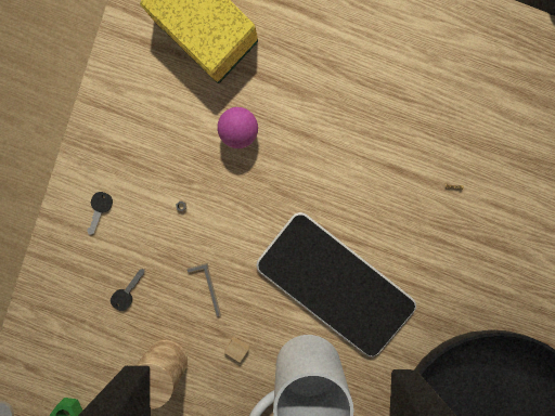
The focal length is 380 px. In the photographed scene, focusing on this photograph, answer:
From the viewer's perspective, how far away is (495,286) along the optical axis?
1.288 feet

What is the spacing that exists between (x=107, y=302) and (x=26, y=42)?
1242mm

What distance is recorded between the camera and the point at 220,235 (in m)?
0.40

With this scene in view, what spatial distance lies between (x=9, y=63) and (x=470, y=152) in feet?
4.77

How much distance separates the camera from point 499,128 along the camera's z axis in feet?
1.25

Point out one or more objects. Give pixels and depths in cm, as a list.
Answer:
- hex key (209, 284): 39.5 cm
- phone (336, 285): 38.9 cm
- block (236, 349): 39.6 cm
- mug (308, 389): 40.2 cm
- cylinder (164, 369): 35.3 cm
- ball (237, 128): 34.8 cm

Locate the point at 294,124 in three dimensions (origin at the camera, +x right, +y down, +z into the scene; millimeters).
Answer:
(17, -86, 385)

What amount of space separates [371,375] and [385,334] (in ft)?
0.17

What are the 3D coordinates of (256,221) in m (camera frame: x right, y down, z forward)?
(-0.022, 0.014, 0.394)

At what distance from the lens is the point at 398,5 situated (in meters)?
0.37

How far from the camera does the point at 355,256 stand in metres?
0.39

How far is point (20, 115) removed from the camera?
126.2 centimetres

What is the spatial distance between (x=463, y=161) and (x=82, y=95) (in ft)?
1.30

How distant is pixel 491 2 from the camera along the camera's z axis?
0.37 metres

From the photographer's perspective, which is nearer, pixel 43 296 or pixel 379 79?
pixel 379 79

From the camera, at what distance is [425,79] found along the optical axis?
37.8cm

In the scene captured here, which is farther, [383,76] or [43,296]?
[43,296]
